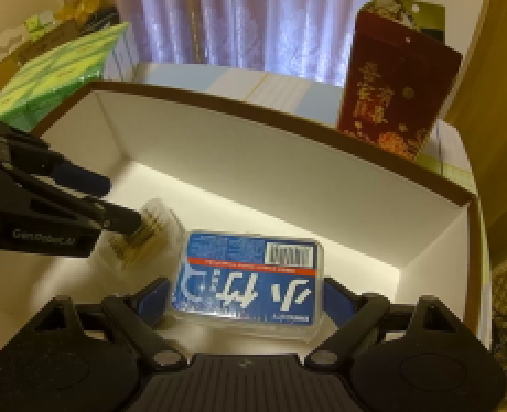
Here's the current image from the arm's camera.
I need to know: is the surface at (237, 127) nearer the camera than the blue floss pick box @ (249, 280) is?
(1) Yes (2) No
(2) No
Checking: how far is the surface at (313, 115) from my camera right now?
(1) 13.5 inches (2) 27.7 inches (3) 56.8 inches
(1) 13.5 inches
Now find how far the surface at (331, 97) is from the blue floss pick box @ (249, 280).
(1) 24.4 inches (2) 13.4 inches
(2) 13.4 inches
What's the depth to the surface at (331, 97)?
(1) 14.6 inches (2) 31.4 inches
(1) 14.6 inches
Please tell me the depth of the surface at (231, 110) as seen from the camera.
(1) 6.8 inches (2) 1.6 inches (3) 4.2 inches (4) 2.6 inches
(1) 6.8 inches
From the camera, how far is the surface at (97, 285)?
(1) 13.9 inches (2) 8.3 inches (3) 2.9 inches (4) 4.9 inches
(2) 8.3 inches
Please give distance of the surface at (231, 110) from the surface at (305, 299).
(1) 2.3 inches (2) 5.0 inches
(2) 5.0 inches
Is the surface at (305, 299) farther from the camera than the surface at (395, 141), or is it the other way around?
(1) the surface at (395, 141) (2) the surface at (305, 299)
(1) the surface at (395, 141)
